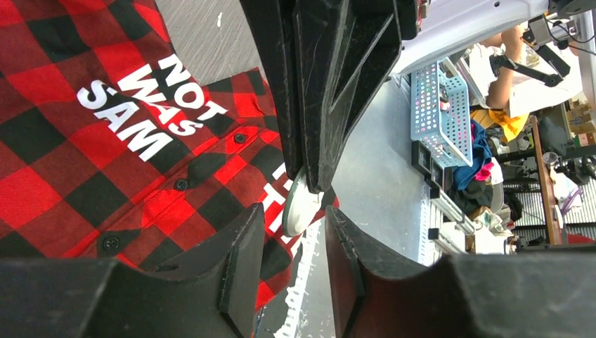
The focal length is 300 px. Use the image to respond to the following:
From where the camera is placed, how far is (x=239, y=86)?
1.411 feet

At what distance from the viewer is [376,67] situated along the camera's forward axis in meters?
0.144

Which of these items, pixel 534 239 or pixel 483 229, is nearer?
pixel 483 229

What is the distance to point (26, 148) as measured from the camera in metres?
0.260

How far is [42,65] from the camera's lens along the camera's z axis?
28.0 centimetres

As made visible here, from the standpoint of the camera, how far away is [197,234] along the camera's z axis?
31.2 cm

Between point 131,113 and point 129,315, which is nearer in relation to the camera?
point 129,315

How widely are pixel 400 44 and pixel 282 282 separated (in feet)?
0.878

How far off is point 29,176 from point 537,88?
1.680 metres

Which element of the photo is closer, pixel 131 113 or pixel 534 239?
pixel 131 113

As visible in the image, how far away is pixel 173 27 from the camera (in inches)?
15.40

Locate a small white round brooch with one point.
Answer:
(301, 204)

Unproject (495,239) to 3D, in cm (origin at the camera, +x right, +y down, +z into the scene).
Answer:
(59.3, 20.9, 90.2)

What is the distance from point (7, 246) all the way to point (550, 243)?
275.6 cm

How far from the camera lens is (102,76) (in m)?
0.307

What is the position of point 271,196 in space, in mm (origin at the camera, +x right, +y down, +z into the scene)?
(-29, 29, 334)

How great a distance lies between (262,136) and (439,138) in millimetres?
571

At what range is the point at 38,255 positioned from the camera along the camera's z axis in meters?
0.251
